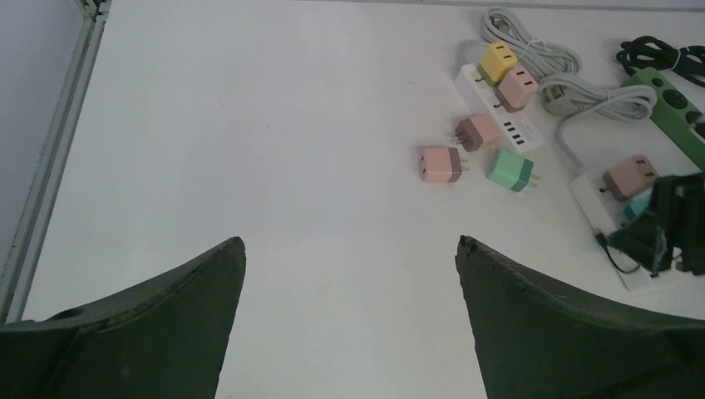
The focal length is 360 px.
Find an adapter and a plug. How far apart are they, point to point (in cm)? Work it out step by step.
Adapter: pixel (498, 61), depth ≈ 47.8 cm
Plug: pixel (512, 168), depth ≈ 45.6 cm
Gap across the image ≈ 14.6 cm
Depth gap = 47.8 − 45.6 = 2.2 cm
Distance = √(gap across the image² + depth gap²) = √(14.6² + 2.2²) = 14.8 cm
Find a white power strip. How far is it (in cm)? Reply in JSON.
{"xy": [522, 139], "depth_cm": 47.3}
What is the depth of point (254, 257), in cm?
40.1
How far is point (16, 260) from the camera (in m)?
0.390
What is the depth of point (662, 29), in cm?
64.9
